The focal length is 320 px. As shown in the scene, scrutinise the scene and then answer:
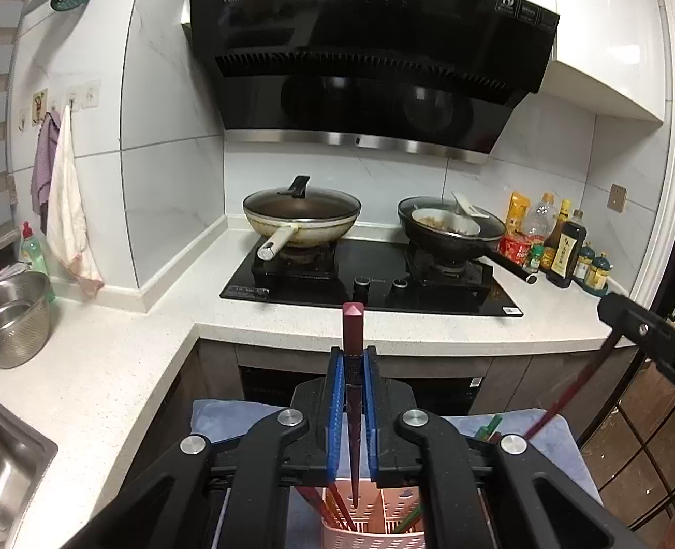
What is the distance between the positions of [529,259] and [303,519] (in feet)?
3.453

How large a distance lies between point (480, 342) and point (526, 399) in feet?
1.075

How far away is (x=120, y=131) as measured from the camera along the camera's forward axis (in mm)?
461

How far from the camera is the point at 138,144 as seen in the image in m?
0.530

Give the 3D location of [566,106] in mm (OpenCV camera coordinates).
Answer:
(889, -662, 881)

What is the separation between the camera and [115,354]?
496mm

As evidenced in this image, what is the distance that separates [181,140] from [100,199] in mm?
291

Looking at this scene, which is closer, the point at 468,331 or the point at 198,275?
the point at 468,331

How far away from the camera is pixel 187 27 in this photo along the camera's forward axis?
55.8 centimetres

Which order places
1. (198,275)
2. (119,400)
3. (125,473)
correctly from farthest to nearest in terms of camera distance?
1. (198,275)
2. (119,400)
3. (125,473)

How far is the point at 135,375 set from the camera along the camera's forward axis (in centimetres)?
46.1

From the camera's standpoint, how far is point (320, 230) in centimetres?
75.4

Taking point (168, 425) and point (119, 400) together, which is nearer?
point (119, 400)

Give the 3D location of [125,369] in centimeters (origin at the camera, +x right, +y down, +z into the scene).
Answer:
(-38.9, 17.2, 46.7)

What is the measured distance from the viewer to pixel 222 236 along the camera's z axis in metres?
1.066

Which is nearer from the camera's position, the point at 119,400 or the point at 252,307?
the point at 119,400

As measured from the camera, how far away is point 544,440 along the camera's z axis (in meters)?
0.436

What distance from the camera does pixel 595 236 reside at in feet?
3.157

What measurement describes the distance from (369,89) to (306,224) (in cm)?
44.3

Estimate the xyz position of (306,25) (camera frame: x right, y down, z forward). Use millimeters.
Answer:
(-79, -564, 560)

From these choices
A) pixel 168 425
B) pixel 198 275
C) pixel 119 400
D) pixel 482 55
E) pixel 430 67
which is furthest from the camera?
pixel 198 275

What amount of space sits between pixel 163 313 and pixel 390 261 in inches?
25.70

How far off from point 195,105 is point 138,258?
1.505 ft
